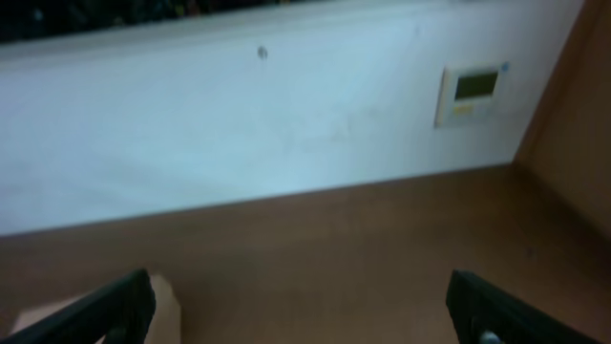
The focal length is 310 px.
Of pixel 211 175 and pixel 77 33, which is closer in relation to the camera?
pixel 77 33

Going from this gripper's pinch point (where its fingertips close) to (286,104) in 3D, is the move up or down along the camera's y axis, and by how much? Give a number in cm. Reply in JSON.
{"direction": "up", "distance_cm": 16.5}

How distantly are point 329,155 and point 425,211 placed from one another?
0.781 feet

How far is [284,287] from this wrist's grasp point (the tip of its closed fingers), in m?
0.49

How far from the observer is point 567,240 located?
57.0 centimetres

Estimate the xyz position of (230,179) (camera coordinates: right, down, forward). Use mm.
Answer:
(-164, 19, 705)

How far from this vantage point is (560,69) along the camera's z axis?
60.6cm

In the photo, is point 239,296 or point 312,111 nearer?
point 239,296

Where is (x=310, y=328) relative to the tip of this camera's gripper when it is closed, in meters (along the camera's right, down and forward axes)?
(0.013, 0.215, 0.396)

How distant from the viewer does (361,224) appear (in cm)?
65.4

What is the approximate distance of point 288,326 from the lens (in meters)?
0.50

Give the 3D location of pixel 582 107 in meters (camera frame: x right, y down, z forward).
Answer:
(0.530, -0.120, 0.581)

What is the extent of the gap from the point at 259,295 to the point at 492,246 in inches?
17.35

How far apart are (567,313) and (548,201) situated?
0.26 m

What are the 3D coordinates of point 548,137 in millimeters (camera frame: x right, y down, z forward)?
(537, -74, 670)

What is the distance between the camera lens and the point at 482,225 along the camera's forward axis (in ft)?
2.02

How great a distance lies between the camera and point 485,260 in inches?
21.83

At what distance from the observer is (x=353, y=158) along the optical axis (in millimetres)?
703

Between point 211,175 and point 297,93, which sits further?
point 211,175

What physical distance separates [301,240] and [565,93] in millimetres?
608

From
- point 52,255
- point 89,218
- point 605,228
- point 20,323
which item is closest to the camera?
point 20,323

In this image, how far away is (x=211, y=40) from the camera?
1.720 ft

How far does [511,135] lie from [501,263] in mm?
319

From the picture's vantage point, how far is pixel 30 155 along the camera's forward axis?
24.39 inches

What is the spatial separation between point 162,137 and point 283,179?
270 millimetres

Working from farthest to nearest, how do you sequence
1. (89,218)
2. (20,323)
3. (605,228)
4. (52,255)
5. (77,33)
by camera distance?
(89,218)
(52,255)
(605,228)
(77,33)
(20,323)

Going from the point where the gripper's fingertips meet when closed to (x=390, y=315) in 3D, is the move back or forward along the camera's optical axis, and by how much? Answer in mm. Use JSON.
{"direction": "forward", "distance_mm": 399}
